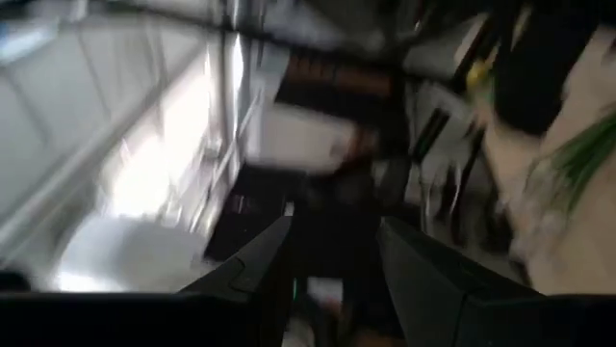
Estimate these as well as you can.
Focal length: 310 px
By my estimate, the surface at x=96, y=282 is 2.3 m from the camera.
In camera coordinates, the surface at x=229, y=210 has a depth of 2.5 m.
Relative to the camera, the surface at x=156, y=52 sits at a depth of 3.0 m.
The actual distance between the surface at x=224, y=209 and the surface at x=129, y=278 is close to 0.9 m.
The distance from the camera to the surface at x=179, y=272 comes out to 2.5 m.
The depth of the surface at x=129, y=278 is 2.4 m.
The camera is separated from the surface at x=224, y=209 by 2.4 m.
